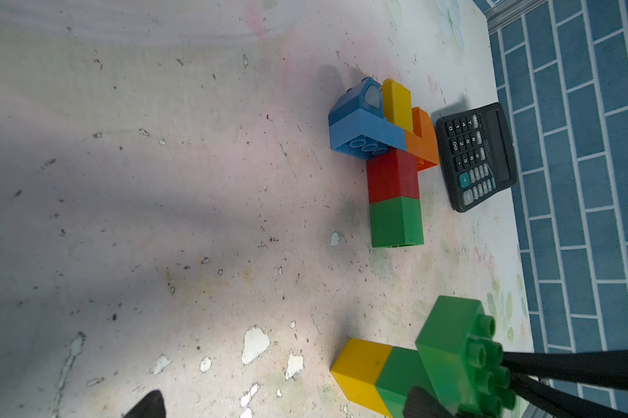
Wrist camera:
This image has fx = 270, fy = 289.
Judging sizes from this photo as if everything were the same distance away, would you overestimate or underestimate the size of the calculator relative to the yellow brick at (358, 366)? underestimate
Dragging both straight at the camera, does the calculator reach it after the yellow brick at (358, 366)? yes
Which way, left or right, would the yellow brick at (358, 366) travel in the picture if someone kicked it straight at the calculator? right
After a horizontal flip of the picture, which one should I tell a viewer is the rightmost, the calculator or the yellow brick at (358, 366)? the yellow brick
